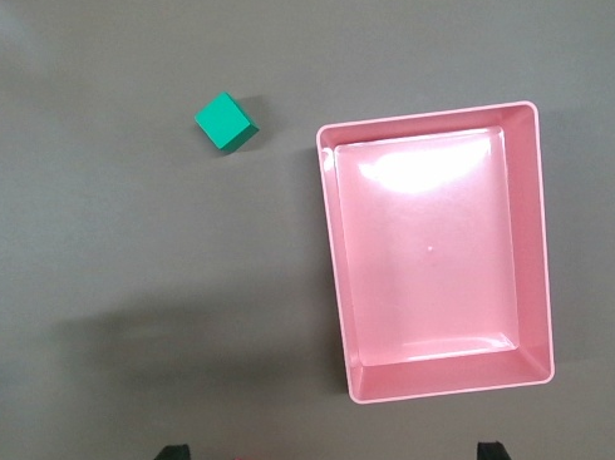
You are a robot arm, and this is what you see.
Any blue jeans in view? no
Point to the pink bin. [535, 247]
